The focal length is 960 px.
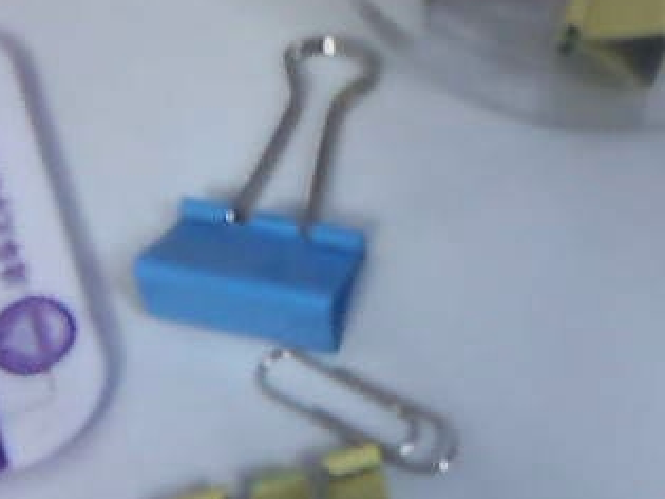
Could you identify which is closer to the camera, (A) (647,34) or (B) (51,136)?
(A) (647,34)

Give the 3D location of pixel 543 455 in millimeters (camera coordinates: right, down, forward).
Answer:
(26, 26, 118)

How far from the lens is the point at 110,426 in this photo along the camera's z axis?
0.414 ft

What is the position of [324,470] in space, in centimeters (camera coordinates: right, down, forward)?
(-0.1, 2.7, 11.9)

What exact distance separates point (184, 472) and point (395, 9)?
0.068 meters

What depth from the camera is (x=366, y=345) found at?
0.127m

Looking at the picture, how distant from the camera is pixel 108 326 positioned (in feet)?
0.433

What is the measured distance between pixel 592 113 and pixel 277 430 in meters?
0.063

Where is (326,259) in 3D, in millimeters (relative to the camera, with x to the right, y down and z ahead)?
(-1, 1, 126)

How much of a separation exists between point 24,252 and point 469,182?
6.0cm

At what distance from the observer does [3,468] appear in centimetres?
12.2

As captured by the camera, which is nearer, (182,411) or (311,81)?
(182,411)

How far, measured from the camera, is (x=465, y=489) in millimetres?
117

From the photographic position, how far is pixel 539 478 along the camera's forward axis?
0.117 m

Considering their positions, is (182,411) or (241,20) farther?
(241,20)

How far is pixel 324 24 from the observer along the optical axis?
15.1 cm

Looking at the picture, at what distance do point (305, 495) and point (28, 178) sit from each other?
5.9cm

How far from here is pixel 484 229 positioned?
0.434 ft

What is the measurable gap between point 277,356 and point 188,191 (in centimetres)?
2.9

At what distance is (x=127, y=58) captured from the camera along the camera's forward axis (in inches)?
5.97

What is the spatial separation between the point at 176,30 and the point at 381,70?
3.3 cm
